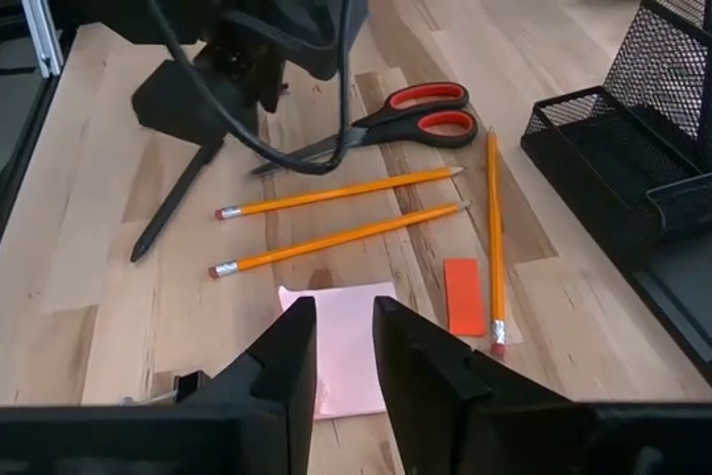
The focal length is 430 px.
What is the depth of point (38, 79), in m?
0.484
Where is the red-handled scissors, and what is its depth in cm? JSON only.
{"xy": [397, 123], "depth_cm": 34.9}
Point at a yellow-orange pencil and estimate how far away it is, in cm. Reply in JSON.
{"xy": [412, 218], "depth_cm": 29.7}
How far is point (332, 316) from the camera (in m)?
0.263
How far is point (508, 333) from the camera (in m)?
0.247
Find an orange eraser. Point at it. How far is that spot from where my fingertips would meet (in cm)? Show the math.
Where the fingertips would meet: at (351, 310), depth ≈ 10.9 cm
Orange eraser: at (467, 323), depth ≈ 25.0 cm
Forward = object depth − fingertip depth = 25.0 − 10.9 = 14.1 cm
Right of the fingertips ≈ 8.2 cm
Down from the fingertips ≈ 3.2 cm
Total distance = √(forward² + right² + down²) = √(14.1² + 8.2² + 3.2²) = 16.6 cm
